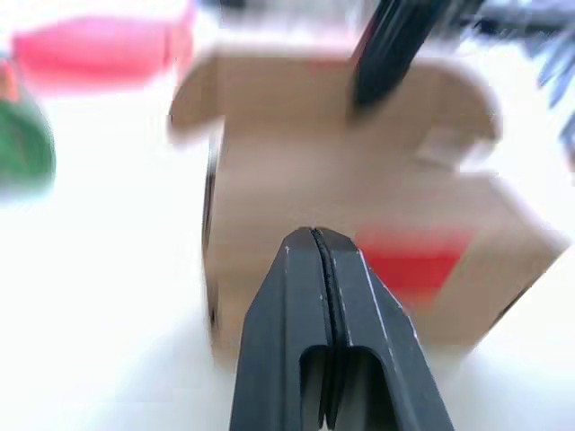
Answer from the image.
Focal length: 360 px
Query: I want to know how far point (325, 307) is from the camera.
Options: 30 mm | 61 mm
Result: 61 mm
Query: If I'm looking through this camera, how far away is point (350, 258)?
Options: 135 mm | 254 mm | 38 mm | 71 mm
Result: 71 mm
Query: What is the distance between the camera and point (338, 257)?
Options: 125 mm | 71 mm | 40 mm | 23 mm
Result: 71 mm
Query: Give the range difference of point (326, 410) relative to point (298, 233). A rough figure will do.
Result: -21 mm
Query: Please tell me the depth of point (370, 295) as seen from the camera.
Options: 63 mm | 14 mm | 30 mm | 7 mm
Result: 63 mm
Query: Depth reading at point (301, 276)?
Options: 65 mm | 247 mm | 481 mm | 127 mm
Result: 65 mm
